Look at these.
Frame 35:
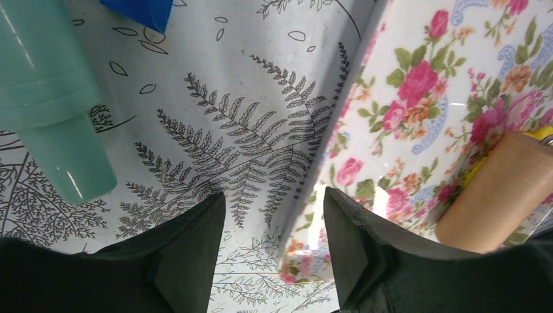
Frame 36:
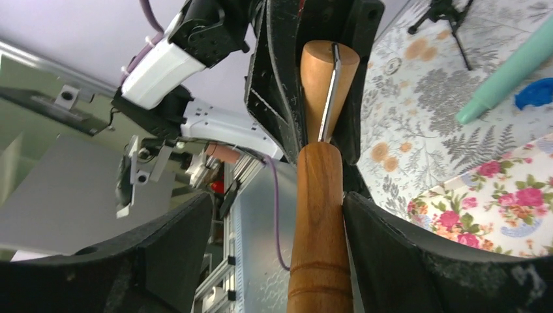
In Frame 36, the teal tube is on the right.
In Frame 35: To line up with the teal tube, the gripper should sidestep left.
